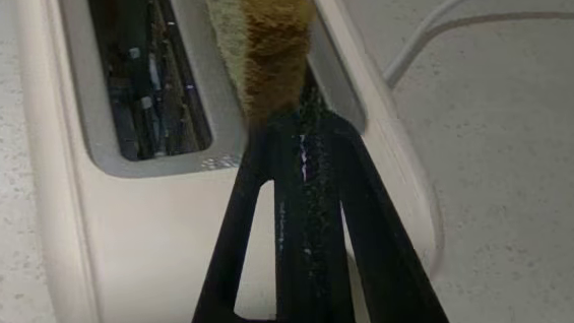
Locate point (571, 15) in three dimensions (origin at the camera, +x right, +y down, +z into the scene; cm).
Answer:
(22.9, -11.9, 54.7)

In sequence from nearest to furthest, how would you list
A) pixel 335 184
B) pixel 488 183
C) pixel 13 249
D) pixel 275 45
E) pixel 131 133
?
pixel 335 184 < pixel 275 45 < pixel 131 133 < pixel 13 249 < pixel 488 183

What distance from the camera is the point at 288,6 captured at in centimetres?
16.9

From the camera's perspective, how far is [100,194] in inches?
7.35

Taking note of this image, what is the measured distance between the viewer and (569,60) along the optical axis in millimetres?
519

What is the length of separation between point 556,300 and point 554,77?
18.4 cm

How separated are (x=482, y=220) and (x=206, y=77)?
259 mm

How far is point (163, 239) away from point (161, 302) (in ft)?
0.058

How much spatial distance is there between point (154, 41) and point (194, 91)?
0.033 meters

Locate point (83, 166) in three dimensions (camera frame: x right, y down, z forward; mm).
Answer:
(-61, 1, 191)

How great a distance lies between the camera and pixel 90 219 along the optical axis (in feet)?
0.599

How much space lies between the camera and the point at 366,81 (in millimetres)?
231

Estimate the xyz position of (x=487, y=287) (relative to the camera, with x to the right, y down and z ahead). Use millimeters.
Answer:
(117, 75, 395)

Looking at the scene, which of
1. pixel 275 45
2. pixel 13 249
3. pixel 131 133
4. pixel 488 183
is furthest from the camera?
pixel 488 183

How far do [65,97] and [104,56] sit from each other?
0.081ft

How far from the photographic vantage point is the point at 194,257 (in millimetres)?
186

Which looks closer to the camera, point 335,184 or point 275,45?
point 335,184

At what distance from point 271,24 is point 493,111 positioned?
341 mm

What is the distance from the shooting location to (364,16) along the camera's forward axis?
501 mm

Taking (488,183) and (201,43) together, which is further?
(488,183)

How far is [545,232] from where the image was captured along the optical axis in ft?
1.399

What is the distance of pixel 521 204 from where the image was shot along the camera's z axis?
0.436 meters
